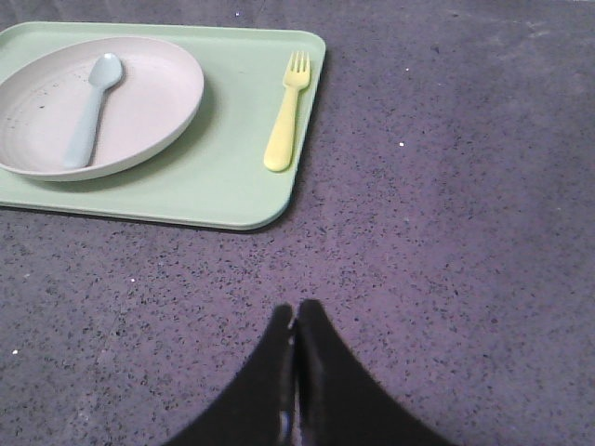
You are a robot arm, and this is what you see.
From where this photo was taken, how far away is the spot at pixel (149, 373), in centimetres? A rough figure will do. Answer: Close to 27 centimetres.
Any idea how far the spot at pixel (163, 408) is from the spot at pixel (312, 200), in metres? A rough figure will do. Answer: Around 0.17 metres, point to point.
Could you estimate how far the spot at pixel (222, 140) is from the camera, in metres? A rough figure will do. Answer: Roughly 0.40 metres.
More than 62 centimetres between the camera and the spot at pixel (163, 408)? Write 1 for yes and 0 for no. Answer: 0
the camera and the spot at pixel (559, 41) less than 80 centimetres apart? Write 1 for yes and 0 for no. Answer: 1
